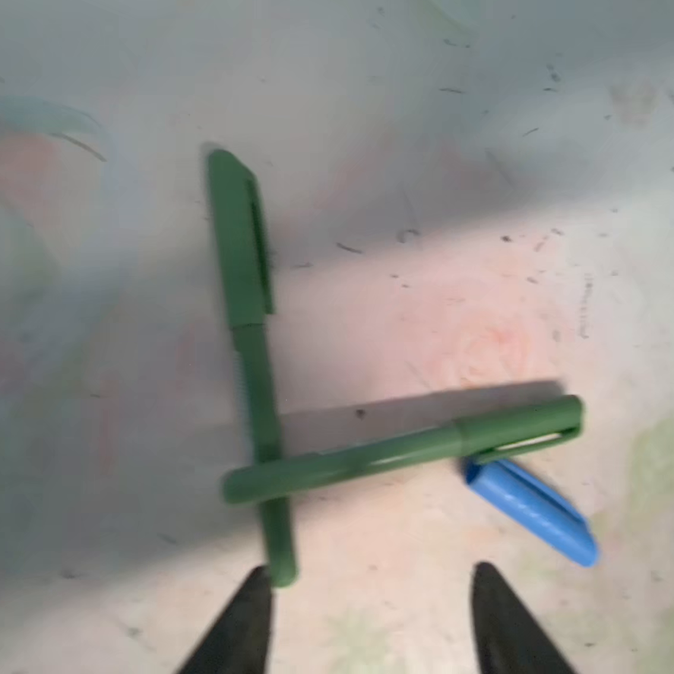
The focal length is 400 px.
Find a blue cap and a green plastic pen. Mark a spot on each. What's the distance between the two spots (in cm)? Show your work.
Blue cap: pixel (501, 483), depth: about 14.5 cm
Green plastic pen: pixel (505, 433), depth: about 14.7 cm
Difference across the image: about 1.7 cm
Depth difference = 14.7 - 14.5 = 0.2 cm
Total distance = sqrt(difference across the image^2 + depth difference^2) = sqrt(1.7^2 + 0.2^2) = 1.7 cm
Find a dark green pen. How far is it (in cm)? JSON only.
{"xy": [232, 186], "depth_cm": 14.5}
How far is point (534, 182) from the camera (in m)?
0.18
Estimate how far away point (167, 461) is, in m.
0.13
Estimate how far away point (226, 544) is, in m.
0.14
